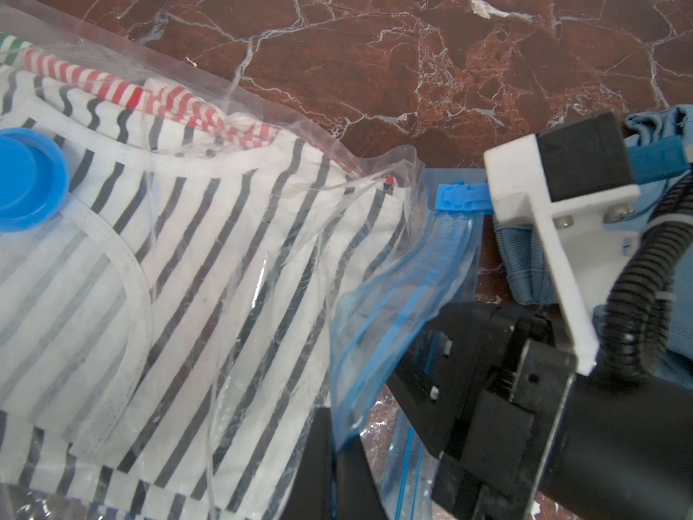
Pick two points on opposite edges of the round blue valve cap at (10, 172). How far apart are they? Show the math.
Real size ≈ 5.5 cm
Endpoints: (0, 130), (25, 230)
Apparent size = √((25 − 0)² + (230 − 130)²) = 103 px
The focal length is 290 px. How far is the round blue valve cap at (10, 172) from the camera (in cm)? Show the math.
Distance = focal length × real size / apparent size = 290 × 5.5 / 103 = 15.5 cm
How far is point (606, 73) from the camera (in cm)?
28.4
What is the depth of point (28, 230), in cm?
16.7
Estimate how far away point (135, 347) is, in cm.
16.3
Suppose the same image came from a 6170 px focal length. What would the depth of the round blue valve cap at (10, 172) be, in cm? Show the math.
Distance = focal length × real size / apparent size = 6170 × 5.5 / 103 = 329.5 cm
